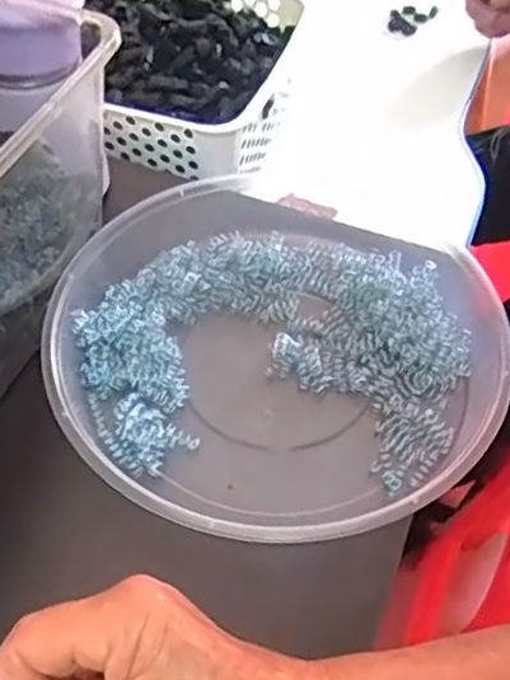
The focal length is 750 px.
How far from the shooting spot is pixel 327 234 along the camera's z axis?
0.477 meters

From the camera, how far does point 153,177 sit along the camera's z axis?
521 mm

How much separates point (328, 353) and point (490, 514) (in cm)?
74.3

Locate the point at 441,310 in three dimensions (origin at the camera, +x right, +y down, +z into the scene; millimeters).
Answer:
(107, -16, 423)

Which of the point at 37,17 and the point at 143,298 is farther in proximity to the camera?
the point at 143,298

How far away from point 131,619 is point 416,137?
833mm

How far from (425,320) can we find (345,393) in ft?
0.209

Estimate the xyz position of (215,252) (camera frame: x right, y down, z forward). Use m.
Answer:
(-0.024, -0.053, 0.455)

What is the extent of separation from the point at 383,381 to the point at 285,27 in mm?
373

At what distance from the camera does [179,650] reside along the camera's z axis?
24.8cm

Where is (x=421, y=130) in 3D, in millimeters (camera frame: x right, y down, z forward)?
(212, -265, 948)

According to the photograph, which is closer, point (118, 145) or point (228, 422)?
point (228, 422)

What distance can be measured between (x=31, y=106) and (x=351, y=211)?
0.701 metres

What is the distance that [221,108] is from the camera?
56.7cm

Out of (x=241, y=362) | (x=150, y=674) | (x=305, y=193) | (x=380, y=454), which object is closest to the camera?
(x=150, y=674)

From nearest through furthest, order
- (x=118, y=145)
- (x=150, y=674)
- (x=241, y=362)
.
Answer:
(x=150, y=674), (x=241, y=362), (x=118, y=145)

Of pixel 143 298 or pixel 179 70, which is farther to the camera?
pixel 179 70

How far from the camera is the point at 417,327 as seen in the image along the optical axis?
0.417 meters

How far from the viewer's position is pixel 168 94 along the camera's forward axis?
57.0cm

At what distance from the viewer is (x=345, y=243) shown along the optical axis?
0.468 meters

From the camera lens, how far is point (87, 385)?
1.301ft

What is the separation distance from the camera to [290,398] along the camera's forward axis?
403 millimetres

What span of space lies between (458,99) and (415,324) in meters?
0.566
